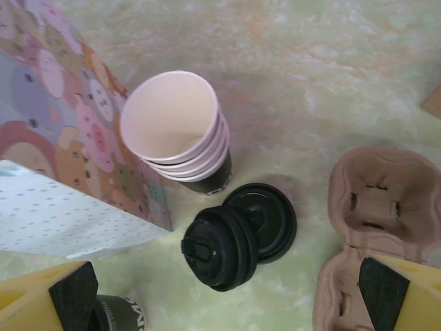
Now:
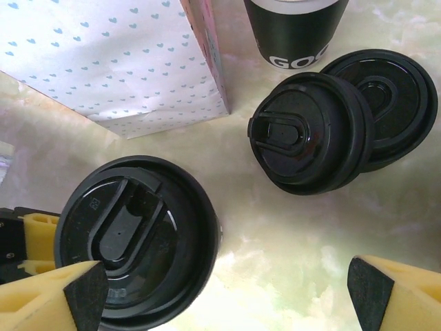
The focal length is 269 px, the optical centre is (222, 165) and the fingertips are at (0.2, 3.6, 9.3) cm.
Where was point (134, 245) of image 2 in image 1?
out of view
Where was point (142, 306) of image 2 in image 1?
out of view
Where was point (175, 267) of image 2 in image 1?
out of view
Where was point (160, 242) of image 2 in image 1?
out of view
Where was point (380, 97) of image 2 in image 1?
[259, 217]
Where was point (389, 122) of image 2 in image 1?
[267, 234]
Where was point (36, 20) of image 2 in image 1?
[34, 230]
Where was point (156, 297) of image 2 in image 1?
out of view
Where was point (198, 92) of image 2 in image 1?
[142, 230]
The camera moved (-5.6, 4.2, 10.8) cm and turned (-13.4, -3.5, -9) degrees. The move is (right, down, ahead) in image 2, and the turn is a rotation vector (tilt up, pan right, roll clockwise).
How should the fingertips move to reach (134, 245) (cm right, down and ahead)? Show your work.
Match in image 1: out of view, so can't triangulate
Depth: about 12.9 cm
Right of the camera = (x - centre x) * depth / focal length = (134 - 222) * 12.9 / 269 = -4.2 cm
Down from the camera = (y - centre y) * depth / focal length = (245 - 165) * 12.9 / 269 = 3.8 cm
Offset = (right, down, depth) - fingertips = (-4.2, 3.8, 12.9) - (0.2, 3.6, 9.3) = (-4.4, 0.2, 3.6) cm
Would the fingertips close on that exact spot? no
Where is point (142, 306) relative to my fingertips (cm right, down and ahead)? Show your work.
Match in image 1: out of view, so can't triangulate
Depth: about 12.3 cm
Right of the camera = (x - centre x) * depth / focal length = (142 - 222) * 12.3 / 269 = -3.7 cm
Down from the camera = (y - centre y) * depth / focal length = (306 - 165) * 12.3 / 269 = 6.4 cm
Offset = (right, down, depth) - fingertips = (-3.7, 6.4, 12.3) - (0.2, 3.6, 9.3) = (-3.9, 2.8, 3.0) cm
Would the fingertips close on that exact spot? no
